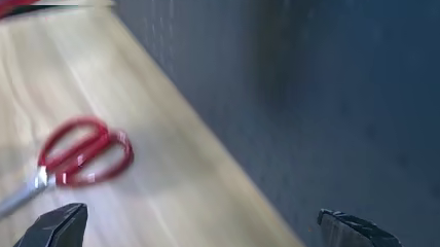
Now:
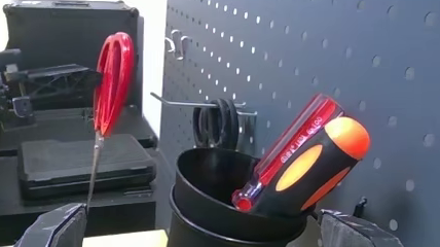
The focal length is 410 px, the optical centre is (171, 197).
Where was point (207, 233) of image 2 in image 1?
out of view
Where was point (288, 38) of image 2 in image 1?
out of view
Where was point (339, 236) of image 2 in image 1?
on the gripper
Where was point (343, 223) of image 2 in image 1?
on the gripper
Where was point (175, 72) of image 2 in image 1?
out of view
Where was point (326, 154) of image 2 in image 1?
out of view
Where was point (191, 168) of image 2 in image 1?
out of view
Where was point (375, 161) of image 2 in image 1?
out of view
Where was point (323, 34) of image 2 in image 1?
out of view
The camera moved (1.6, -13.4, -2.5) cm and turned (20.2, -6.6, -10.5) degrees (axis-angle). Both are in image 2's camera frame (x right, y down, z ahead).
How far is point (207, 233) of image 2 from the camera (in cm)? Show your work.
In image 1: out of view, so can't triangulate
Depth ≈ 22.0 cm
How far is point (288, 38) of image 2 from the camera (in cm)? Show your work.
In image 1: out of view, so can't triangulate
Depth ≈ 30.1 cm
